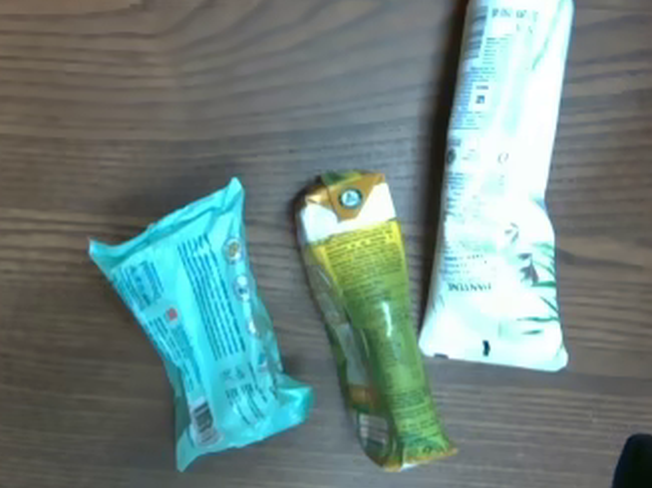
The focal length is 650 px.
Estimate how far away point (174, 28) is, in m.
0.349
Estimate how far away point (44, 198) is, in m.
0.350
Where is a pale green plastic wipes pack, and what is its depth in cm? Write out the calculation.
Location: (180, 273)
Opposite edges: (165, 218), (256, 441)
Apparent size = sqrt((256 - 165)**2 + (441 - 218)**2) = 241 px
Real size ~ 12.0 cm
Depth = focal length * real size / apparent size = 650 * 12.0 / 241 = 32.4 cm
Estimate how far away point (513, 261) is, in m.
0.300
